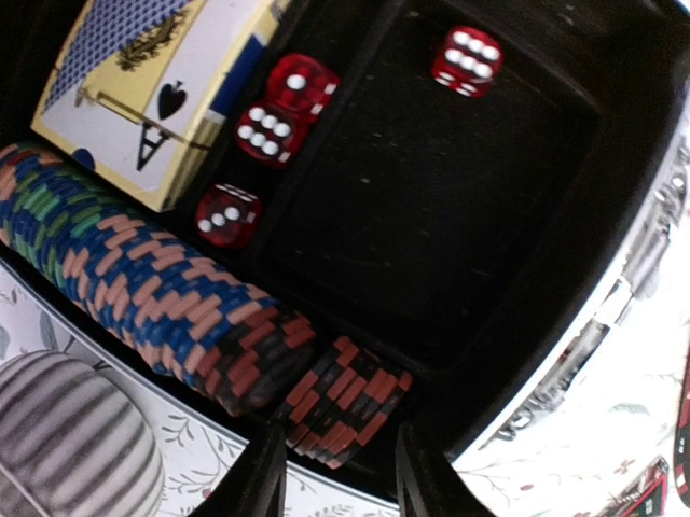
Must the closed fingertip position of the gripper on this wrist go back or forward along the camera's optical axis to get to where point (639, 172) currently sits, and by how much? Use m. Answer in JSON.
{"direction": "back", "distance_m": 0.021}

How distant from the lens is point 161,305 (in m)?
0.089

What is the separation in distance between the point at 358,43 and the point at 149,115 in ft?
0.214

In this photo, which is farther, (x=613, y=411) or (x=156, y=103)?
(x=613, y=411)

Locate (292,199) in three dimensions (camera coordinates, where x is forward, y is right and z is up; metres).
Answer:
(0.108, -0.015, 0.016)

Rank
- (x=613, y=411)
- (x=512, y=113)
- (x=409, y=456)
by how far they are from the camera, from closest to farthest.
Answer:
(x=409, y=456) < (x=512, y=113) < (x=613, y=411)

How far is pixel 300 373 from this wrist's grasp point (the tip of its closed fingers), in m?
0.023

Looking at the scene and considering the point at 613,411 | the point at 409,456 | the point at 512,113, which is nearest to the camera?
the point at 409,456

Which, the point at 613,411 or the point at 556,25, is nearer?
the point at 556,25

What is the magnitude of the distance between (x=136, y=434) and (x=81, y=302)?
67 mm

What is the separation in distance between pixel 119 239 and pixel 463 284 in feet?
0.352

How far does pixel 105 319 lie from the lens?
0.304 feet

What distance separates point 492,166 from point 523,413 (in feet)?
0.262

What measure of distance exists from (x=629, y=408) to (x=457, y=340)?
11.0 centimetres

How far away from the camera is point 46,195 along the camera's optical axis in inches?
3.52

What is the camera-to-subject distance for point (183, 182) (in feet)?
0.327

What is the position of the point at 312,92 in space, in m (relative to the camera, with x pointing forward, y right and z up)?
(0.094, -0.008, 0.044)

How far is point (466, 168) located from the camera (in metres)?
0.107

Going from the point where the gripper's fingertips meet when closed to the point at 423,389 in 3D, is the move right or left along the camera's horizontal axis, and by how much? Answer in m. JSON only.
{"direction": "right", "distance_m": 0.027}

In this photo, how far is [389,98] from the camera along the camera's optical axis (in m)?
0.104

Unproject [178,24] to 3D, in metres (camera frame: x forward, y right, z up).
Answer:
(0.082, -0.046, 0.064)

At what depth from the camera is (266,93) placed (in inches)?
3.73

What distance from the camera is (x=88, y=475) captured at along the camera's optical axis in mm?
94

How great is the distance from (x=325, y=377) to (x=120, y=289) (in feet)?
0.201

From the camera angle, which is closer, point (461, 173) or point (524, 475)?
point (461, 173)

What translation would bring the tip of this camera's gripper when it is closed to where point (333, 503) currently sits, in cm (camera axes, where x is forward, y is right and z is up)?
(6.0, -0.4, -7.2)

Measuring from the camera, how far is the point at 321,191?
0.113 metres
